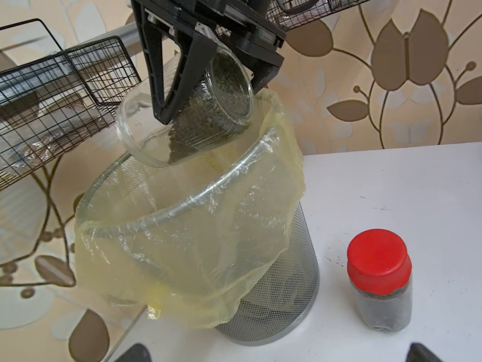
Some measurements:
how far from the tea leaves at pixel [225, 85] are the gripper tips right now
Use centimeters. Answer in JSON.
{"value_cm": 20.3}

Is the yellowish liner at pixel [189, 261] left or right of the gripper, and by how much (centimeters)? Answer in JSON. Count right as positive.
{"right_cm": -7.8}

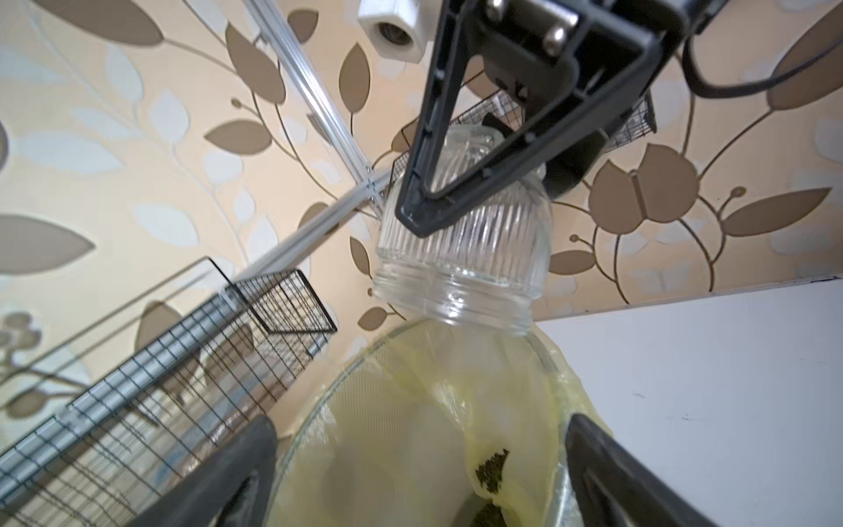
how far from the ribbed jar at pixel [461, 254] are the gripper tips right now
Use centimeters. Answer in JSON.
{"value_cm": 6.3}

